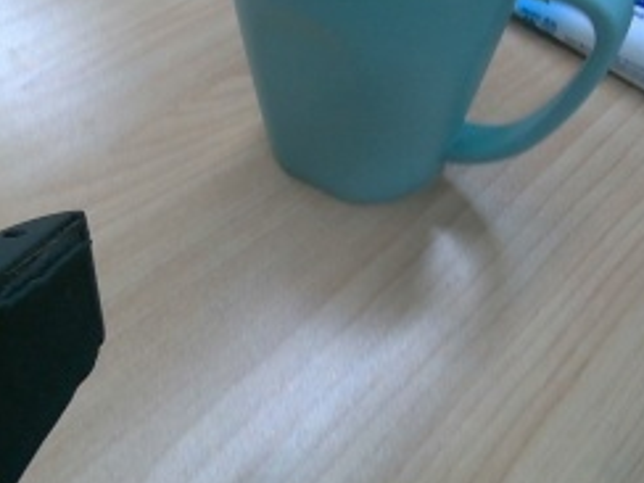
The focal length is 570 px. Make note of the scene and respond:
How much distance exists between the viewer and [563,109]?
163 millimetres

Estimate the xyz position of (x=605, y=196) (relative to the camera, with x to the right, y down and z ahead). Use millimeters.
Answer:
(109, -17, 215)

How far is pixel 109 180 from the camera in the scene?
0.216 m

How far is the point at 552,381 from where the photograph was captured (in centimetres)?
17.6

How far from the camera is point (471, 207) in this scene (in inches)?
8.32

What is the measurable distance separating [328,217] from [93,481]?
0.111 meters

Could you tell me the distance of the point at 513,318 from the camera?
18.7cm

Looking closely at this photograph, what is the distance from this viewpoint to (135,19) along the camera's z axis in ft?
0.880

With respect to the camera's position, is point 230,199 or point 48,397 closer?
point 48,397

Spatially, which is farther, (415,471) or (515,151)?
(515,151)

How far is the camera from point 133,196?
0.213 metres

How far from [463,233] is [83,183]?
5.55 inches

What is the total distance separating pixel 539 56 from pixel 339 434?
0.192 metres

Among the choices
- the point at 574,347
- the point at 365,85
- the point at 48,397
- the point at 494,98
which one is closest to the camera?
the point at 48,397

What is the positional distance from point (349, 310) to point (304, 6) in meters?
0.095

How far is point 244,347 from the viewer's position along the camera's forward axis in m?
0.182

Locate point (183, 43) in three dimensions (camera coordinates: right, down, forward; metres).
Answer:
(-0.062, -0.089, 0.259)

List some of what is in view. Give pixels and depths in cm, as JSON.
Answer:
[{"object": "teal mug", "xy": [381, 54], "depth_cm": 14.7}]
